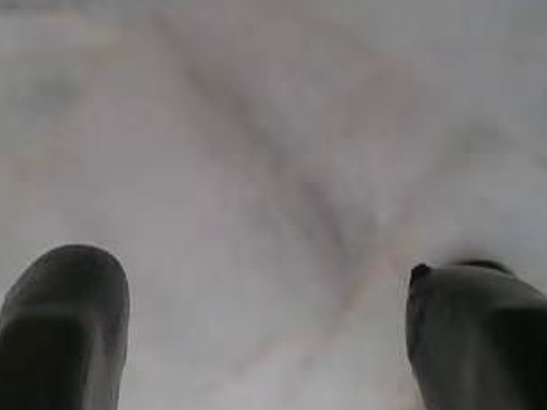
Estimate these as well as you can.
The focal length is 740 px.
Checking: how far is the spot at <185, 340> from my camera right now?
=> 66.0 centimetres
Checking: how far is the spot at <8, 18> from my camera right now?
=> 67.3 centimetres
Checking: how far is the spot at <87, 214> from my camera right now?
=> 66.5 centimetres
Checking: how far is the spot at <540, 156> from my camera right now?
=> 66.6 centimetres
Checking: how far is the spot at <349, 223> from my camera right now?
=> 66.3 centimetres
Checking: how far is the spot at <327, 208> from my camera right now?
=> 66.4 centimetres
